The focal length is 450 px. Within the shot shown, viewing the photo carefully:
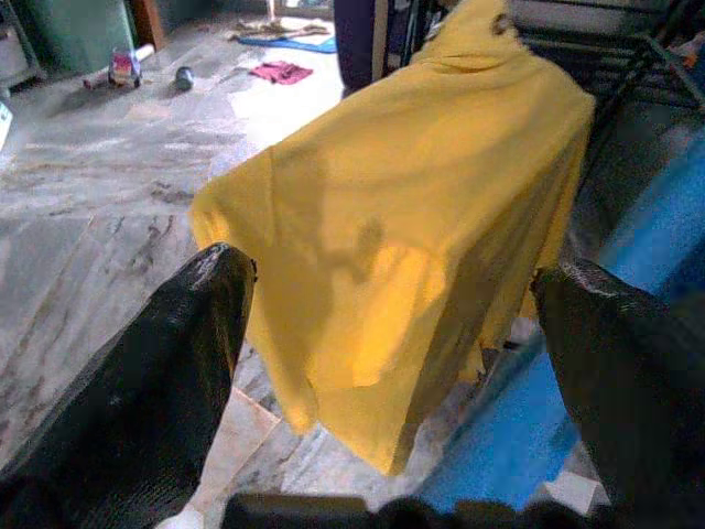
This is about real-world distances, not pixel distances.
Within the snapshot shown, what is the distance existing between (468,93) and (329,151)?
0.341ft

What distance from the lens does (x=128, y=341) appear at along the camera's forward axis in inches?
2.53

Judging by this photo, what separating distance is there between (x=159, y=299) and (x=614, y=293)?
77mm

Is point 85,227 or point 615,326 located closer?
point 615,326

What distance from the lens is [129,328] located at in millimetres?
67

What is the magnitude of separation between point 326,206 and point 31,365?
0.933m

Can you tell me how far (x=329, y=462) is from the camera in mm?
797

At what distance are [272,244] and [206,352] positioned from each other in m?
0.190

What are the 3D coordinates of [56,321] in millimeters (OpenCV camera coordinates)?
(-651, 137, 987)

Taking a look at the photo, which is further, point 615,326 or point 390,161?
point 390,161

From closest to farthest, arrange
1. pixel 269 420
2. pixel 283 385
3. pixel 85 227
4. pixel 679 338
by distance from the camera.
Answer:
pixel 679 338 → pixel 283 385 → pixel 269 420 → pixel 85 227

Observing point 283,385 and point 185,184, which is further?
point 185,184

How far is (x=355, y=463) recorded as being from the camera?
31.36 inches

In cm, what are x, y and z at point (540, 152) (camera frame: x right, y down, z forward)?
(14.4, -8.2, 34.3)

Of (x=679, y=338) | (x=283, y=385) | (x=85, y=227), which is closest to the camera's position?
(x=679, y=338)

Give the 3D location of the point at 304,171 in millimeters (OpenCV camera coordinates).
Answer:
(-27, -49, 253)

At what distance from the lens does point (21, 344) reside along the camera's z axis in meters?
0.942

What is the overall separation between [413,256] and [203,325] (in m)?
0.252

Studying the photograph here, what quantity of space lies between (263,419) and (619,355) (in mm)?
855

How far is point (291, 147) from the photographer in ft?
0.788

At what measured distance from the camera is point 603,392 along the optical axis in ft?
0.252

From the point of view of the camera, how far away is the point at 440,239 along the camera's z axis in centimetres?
31.3

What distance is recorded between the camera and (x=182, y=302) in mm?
71
